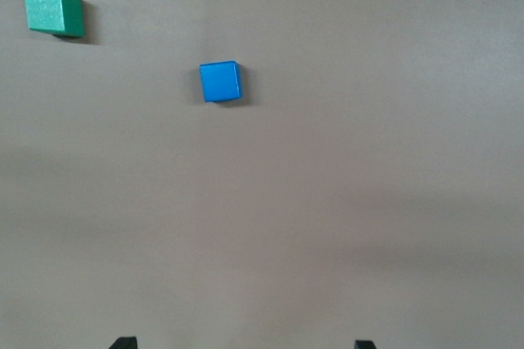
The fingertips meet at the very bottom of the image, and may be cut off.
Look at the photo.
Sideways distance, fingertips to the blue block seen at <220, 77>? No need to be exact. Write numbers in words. left six centimetres
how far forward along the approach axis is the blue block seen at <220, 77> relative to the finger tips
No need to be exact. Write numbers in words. thirty-seven centimetres
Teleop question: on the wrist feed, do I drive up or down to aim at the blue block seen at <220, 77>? up
